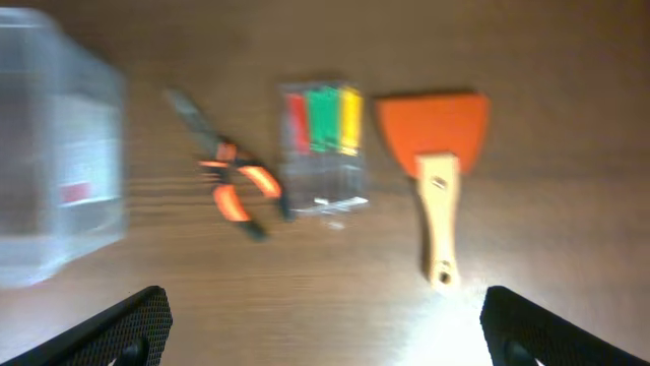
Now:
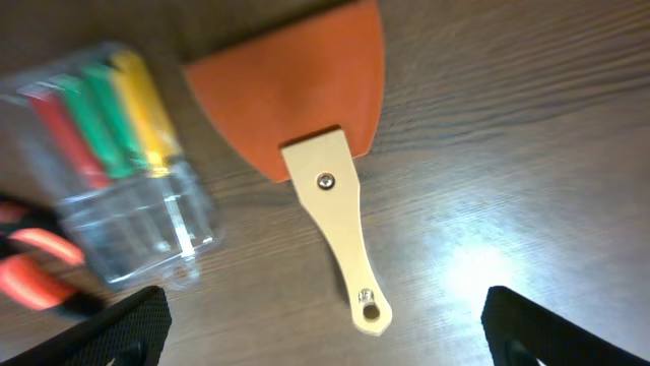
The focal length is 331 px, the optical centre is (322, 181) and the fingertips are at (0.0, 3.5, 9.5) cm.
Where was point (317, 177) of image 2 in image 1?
[435, 178]
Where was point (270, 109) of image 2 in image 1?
[418, 134]
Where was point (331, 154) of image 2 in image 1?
[447, 167]
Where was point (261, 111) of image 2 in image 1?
[413, 134]
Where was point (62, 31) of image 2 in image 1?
[319, 69]
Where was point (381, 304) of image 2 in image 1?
[453, 274]
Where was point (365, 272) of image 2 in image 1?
[448, 249]
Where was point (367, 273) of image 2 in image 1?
[450, 251]
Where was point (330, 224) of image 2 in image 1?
[436, 209]
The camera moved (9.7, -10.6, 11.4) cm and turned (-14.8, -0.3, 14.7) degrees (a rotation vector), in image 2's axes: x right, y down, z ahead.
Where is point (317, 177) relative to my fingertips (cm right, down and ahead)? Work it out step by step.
In image 1: (435, 178)
Lens distortion: small
With the camera's turn undone = (435, 178) rotated by (14.8, 0.3, -14.7) degrees = (426, 60)
Shift in y = 60 - 177 = -117 px
Pixels from centre = 60 - 181 = -121 px
Depth = (focal length * move down - pixels from centre * move ahead) / shift = (331 * (-10.6) - (-121) * 11.4) / (-117) = (-3508.6 - (-1379.4)) / (-117) = -2129.2 / (-117) = 18.2 cm
Right of the camera = (x - centre x) * depth / focal length = (317 - 322) * 18.2 / 331 = -0.3 cm
Down from the camera = (y - centre y) * depth / focal length = (177 - 181) * 18.2 / 331 = -0.2 cm
Offset = (right, down, depth) - fingertips = (-0.3, -0.2, 18.2) - (0.0, 3.5, 9.5) = (-0.3, -3.7, 8.7) cm
Between the fingers? no
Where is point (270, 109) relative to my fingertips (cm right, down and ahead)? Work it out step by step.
In image 1: (418, 134)
Lens distortion: small
With the camera's turn undone = (418, 134) rotated by (14.8, 0.3, -14.7) degrees = (400, 16)
Shift in x = 400 - 270 = 130 px
Pixels from centre = 400 - 322 = 78 px
Depth = (focal length * move right - pixels from centre * move ahead) / shift = (331 * 9.7 - 78 * 11.4) / 130 = (3210.7 - 889.2) / 130 = 2321.5 / 130 = 17.9 cm
Right of the camera = (x - centre x) * depth / focal length = (270 - 322) * 17.9 / 331 = -2.8 cm
Down from the camera = (y - centre y) * depth / focal length = (109 - 181) * 17.9 / 331 = -3.9 cm
Offset = (right, down, depth) - fingertips = (-2.8, -3.9, 17.9) - (0.0, 3.5, 9.5) = (-2.8, -7.4, 8.4) cm
Between the fingers? no
